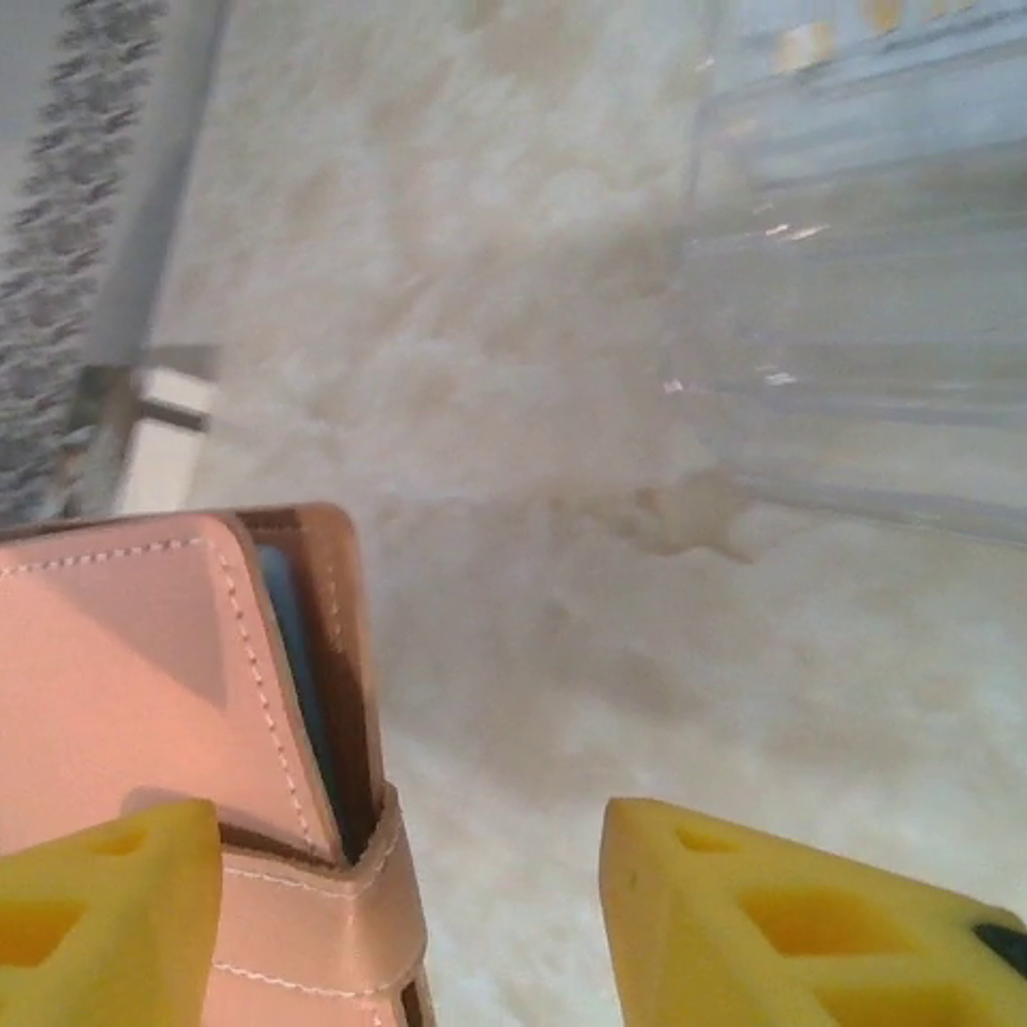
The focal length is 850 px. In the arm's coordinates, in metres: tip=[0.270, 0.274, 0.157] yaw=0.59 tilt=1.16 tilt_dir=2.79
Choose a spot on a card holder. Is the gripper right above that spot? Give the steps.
Card holder: pixel (129, 685)
Going straight down, the gripper lands at: (972, 844)
Gap right in the picture ≈ -0.032 m
Gap up in the picture ≈ 0.020 m
Picture right, in the arm's axes = (cos(yaw), sin(yaw)) = (cos(0.59), sin(0.59)) = (0.831, 0.556)
Picture up, in the arm's axes = (-sin(yaw), cos(yaw)) = (-0.556, 0.831)
Move = gap right · picture right + gap up · picture up = -0.032 · (0.831, 0.556) + 0.020 · (-0.556, 0.831) = (-0.038, -0.001) m
Goal = tip + move = (0.270, 0.274) + (-0.038, -0.001) = (0.232, 0.273) m
Distance to move = √((-0.038)² + (-0.001)²) = 0.038 m
Lined up (within 0.02 m)? 0.038 ≥ 0.02, so no
